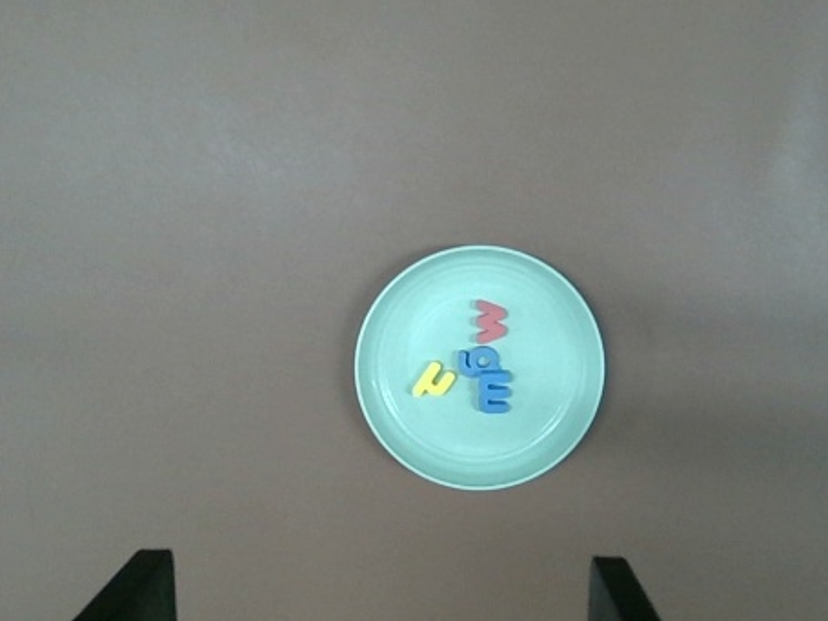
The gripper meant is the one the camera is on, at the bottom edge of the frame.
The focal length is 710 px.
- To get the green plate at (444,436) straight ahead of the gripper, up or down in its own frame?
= down
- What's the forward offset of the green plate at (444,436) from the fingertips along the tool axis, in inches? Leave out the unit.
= 16.8
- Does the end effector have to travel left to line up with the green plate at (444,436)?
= no
